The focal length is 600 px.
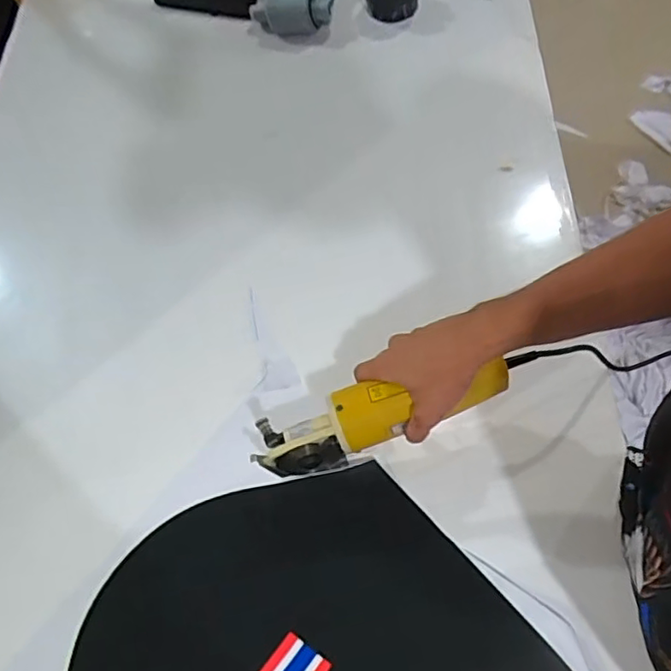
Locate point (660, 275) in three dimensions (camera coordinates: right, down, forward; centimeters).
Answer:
(24.7, -4.5, 43.7)

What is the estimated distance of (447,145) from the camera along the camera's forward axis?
94.0 cm

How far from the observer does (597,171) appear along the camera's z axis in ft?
5.867

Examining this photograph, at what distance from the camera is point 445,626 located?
52.0cm

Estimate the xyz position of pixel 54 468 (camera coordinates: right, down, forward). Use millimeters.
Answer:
(-292, 148, 682)

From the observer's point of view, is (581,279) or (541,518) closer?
(581,279)

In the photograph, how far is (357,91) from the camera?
968 mm

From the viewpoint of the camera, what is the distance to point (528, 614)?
512mm

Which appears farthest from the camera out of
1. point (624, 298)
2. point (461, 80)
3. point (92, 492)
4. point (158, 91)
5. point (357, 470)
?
point (158, 91)

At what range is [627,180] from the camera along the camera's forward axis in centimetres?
177.0

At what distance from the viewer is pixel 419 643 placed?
51.5 cm

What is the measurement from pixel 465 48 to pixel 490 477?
0.687 metres

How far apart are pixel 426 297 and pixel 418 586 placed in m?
0.334

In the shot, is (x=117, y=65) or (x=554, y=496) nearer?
(x=554, y=496)

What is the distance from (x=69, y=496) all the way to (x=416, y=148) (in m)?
0.664

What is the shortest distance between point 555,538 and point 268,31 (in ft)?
2.739

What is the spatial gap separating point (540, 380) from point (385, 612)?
0.293m

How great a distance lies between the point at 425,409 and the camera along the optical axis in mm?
517

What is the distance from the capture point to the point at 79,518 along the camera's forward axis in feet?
2.158

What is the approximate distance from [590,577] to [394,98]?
0.735m

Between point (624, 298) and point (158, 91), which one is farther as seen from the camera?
point (158, 91)

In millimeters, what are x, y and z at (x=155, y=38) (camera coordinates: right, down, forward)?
(-259, -439, 1066)

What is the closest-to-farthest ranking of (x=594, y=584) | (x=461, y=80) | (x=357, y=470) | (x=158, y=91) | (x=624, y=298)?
(x=624, y=298), (x=594, y=584), (x=357, y=470), (x=461, y=80), (x=158, y=91)
